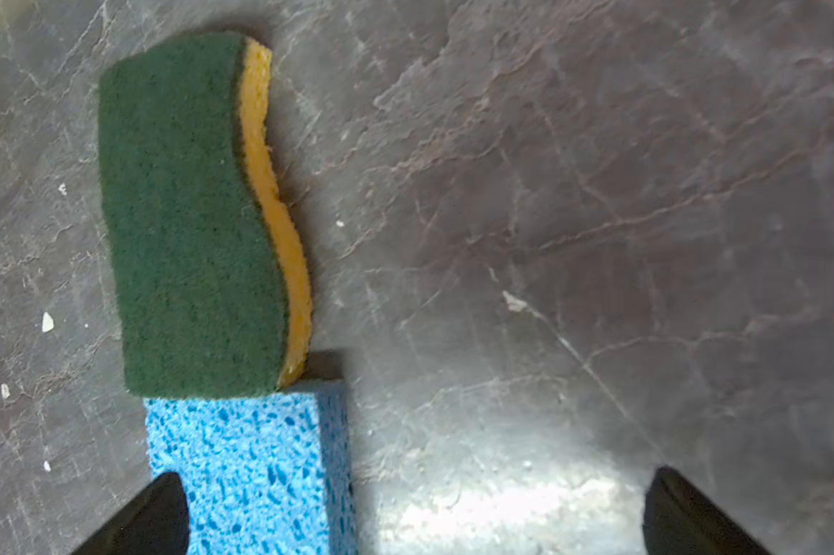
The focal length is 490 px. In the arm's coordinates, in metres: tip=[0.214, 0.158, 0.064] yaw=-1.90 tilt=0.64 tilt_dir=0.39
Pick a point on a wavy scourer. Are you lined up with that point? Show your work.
Wavy scourer: pixel (191, 224)
Going straight down, the gripper lands at: (484, 405)
Error right in the picture ≈ -0.089 m
Error up in the picture ≈ 0.051 m
Picture right, in the arm's axes = (cos(yaw), sin(yaw)) = (cos(-1.90), sin(-1.90)) = (-0.323, -0.946)
Picture up, in the arm's axes = (-sin(yaw), cos(yaw)) = (0.946, -0.323)
Move = error right * picture right + error up * picture up = -0.089 * (-0.323, -0.946) + 0.051 * (0.946, -0.323) = (0.077, 0.068) m
New position = tip + move = (0.214, 0.158) + (0.077, 0.068) = (0.291, 0.226) m
Length of the move = sqrt(0.077^2 + 0.068^2) = 0.103 m
Lined up (within 0.02 m)? 0.103 >= 0.02, so no
